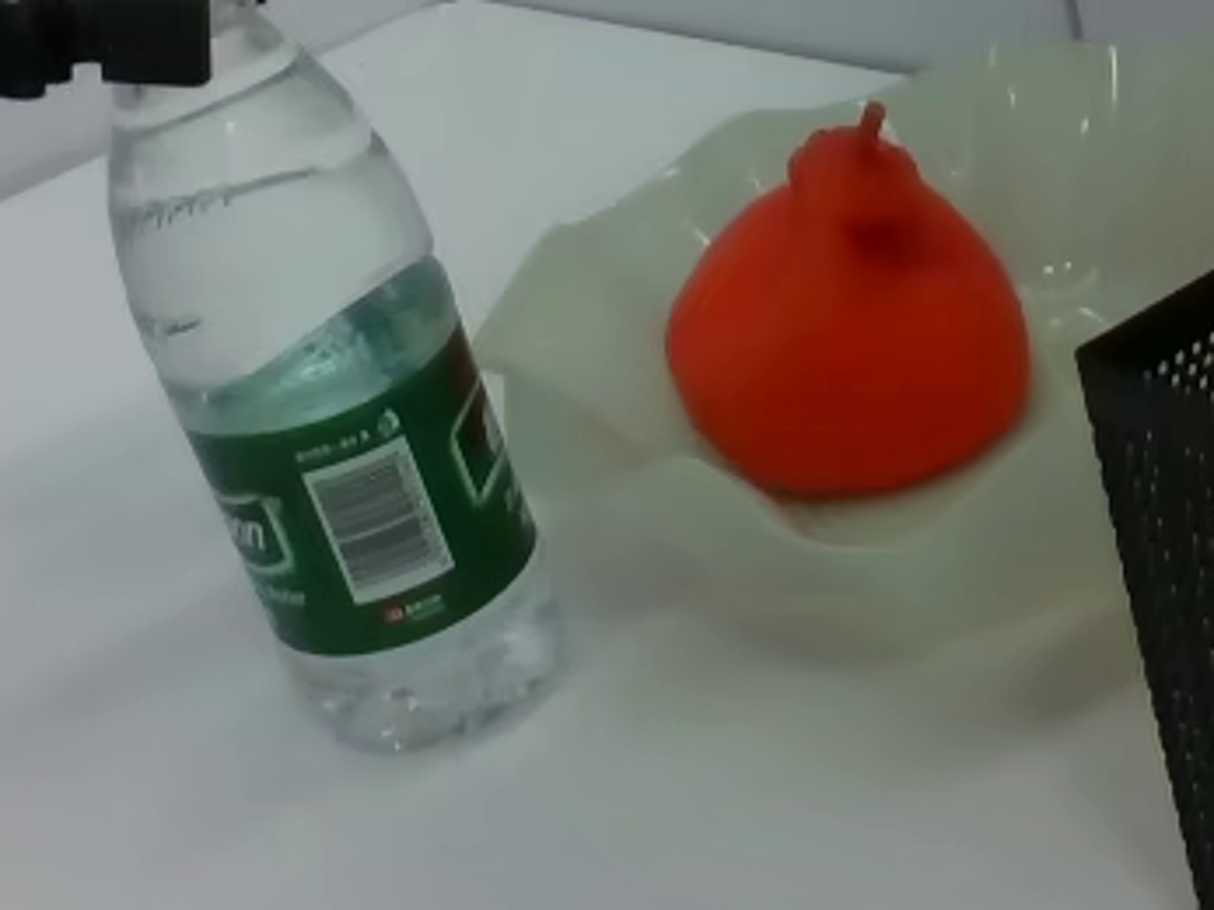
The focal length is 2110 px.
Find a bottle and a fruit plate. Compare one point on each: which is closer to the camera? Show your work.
Bottle: pixel (288, 285), depth: about 40.1 cm
Fruit plate: pixel (1110, 169), depth: about 53.7 cm
Comparison: 40.1 < 53.7
Closer: bottle
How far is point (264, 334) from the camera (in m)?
0.402
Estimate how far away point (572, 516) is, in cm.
51.7
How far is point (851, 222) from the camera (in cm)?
47.0
